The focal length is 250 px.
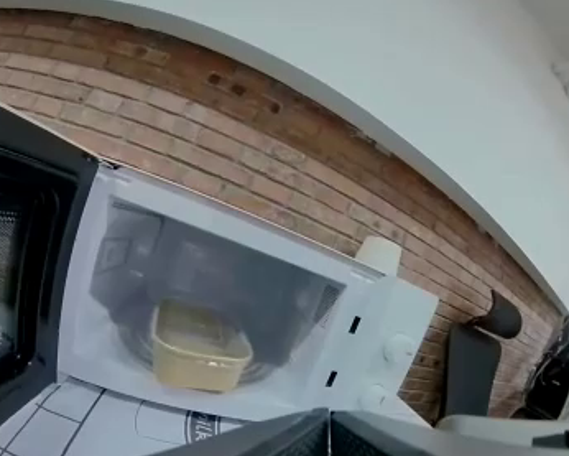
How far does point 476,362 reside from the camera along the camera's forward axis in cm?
75.7

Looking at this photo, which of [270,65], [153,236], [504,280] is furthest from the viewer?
[504,280]

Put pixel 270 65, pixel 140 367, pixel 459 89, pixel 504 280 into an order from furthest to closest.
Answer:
1. pixel 504 280
2. pixel 459 89
3. pixel 270 65
4. pixel 140 367

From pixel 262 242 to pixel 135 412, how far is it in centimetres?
24.9

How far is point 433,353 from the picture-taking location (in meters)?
0.867

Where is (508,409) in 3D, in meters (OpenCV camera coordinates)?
(1.702, 1.295, 1.088)

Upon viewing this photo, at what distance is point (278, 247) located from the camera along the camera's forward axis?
26.8 centimetres

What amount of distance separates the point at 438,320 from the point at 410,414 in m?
0.602

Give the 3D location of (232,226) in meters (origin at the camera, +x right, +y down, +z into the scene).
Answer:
(-0.053, -0.002, 0.259)

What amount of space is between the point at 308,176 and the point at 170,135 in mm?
407

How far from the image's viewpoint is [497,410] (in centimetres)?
104.6

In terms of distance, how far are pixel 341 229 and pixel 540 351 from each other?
1999 mm

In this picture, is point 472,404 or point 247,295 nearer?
point 247,295

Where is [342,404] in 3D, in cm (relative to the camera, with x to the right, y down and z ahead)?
(6.8, 21.5, 24.9)

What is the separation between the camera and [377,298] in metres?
0.281

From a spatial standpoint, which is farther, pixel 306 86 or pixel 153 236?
pixel 306 86

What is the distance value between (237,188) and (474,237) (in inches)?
39.01

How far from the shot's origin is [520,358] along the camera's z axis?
1.073m

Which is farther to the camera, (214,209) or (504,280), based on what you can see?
(504,280)

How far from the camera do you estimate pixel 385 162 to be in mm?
821

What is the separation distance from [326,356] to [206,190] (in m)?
0.563

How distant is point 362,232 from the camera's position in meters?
0.795

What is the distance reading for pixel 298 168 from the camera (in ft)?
2.475
